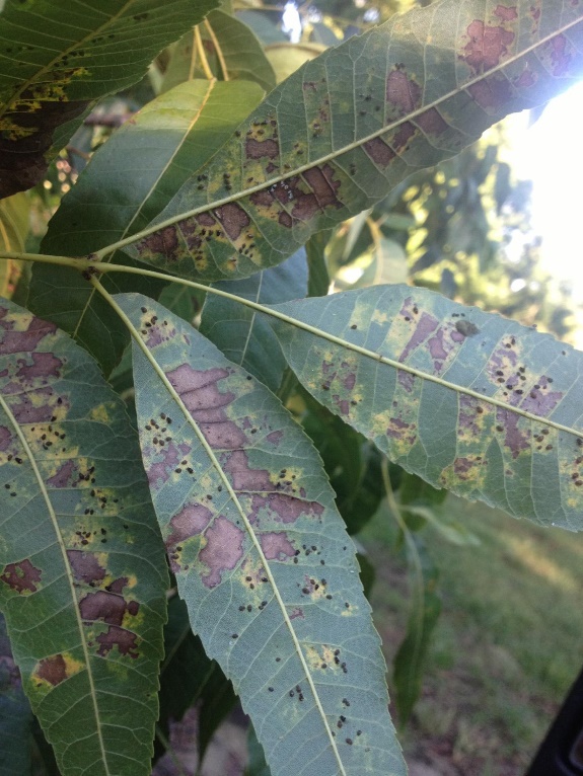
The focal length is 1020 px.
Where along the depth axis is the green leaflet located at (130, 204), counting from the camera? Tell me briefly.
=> The estimated depth of the green leaflet located at (130, 204) from the camera is 30.5 centimetres.
